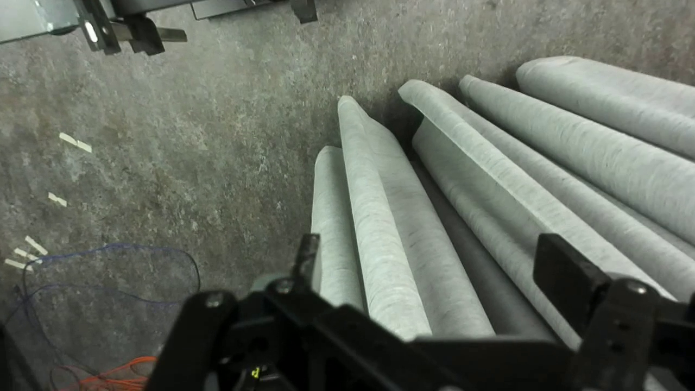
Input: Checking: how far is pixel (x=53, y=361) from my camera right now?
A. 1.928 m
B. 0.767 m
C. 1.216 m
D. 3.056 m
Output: A. 1.928 m
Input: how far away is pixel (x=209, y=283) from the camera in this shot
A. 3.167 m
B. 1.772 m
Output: B. 1.772 m
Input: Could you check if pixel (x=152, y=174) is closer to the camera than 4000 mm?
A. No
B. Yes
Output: B. Yes
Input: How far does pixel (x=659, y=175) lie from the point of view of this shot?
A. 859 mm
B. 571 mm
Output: B. 571 mm
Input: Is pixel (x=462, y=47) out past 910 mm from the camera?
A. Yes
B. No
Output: A. Yes
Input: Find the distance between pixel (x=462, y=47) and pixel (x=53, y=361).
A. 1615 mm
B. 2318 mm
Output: B. 2318 mm
